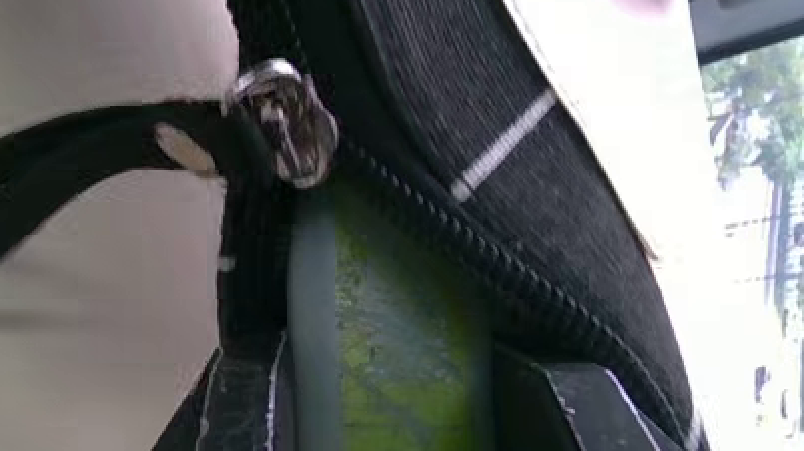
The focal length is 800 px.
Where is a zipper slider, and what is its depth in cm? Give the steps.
Location: (291, 131)
Endpoints: (246, 70), (328, 174)
Size in pixels = √((328 − 246)² + (174 − 70)²) = 132 px
Actual size ≈ 1.4 cm
Depth = focal length × actual size ÷ size in pixels = 800 × 1.4 ÷ 132 = 8.5 cm
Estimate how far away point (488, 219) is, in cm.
8.6
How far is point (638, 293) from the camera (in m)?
0.095
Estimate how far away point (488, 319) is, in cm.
8.8
